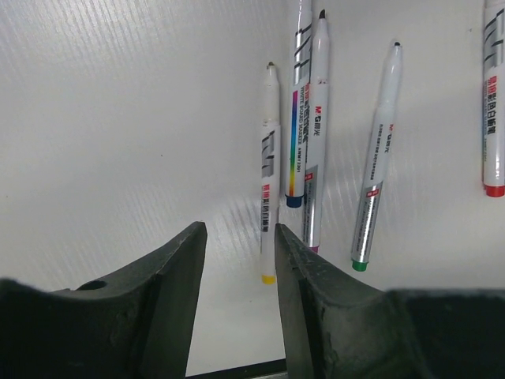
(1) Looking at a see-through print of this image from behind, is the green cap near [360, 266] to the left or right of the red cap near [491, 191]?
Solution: right
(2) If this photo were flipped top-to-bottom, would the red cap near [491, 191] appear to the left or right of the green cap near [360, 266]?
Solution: right
